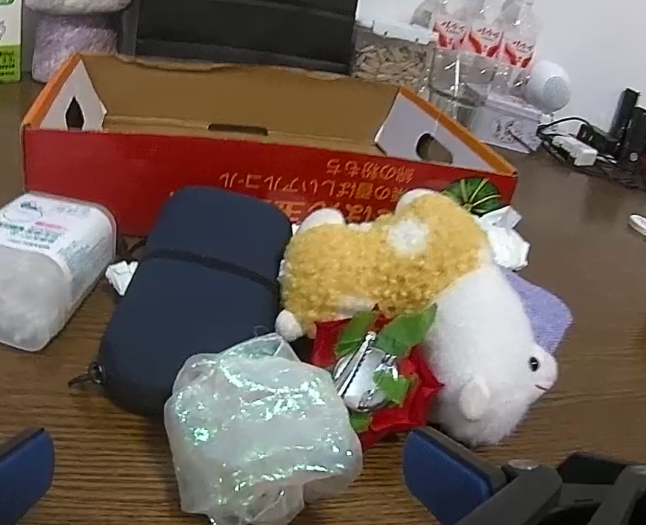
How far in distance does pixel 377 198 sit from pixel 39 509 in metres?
0.267

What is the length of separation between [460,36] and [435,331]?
614 mm

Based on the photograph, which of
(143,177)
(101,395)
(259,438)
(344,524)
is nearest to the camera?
(259,438)

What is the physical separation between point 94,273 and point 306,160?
0.141 meters

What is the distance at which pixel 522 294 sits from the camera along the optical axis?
310 millimetres

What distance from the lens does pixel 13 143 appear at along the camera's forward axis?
1.406ft

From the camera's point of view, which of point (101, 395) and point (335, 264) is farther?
point (335, 264)

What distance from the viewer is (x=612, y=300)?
415mm

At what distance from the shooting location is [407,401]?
222 mm

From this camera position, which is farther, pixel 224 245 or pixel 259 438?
pixel 224 245

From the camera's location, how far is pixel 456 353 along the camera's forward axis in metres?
0.227

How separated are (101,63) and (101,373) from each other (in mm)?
364

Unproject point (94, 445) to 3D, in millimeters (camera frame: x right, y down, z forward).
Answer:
(-88, 72, 196)

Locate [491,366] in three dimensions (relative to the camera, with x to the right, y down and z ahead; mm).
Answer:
(71, 42, 223)

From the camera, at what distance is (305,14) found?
0.615 meters

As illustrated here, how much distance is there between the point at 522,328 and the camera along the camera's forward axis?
23.8cm

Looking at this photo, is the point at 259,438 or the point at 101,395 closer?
the point at 259,438

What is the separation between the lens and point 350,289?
24.6 centimetres

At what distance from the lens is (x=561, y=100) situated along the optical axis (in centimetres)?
79.2

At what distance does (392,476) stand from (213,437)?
0.306 feet

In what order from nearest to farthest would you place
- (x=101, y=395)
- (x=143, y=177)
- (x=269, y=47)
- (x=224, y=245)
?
(x=101, y=395)
(x=224, y=245)
(x=143, y=177)
(x=269, y=47)

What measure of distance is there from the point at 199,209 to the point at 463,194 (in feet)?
0.605

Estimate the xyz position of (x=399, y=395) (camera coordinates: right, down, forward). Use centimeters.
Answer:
(3.2, 5.3, 21.8)
